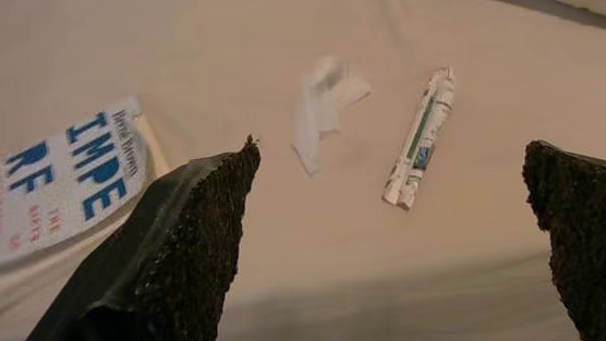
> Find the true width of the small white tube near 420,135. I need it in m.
0.025 m
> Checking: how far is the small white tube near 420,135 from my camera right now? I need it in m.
0.396 m
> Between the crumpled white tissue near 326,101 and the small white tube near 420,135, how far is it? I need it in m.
0.099 m
